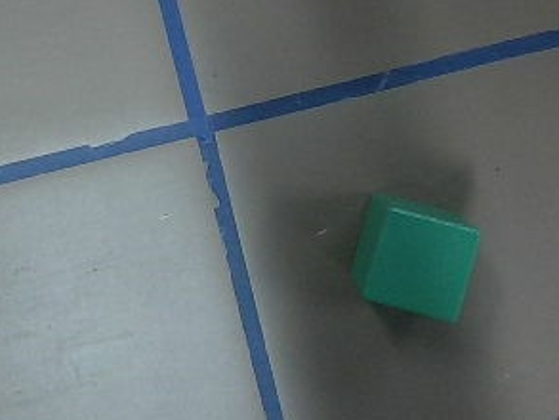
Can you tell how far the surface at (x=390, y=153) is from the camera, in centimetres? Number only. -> 49.9
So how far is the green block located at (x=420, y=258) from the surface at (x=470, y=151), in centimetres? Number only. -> 8.0
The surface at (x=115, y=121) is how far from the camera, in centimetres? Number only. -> 48.5
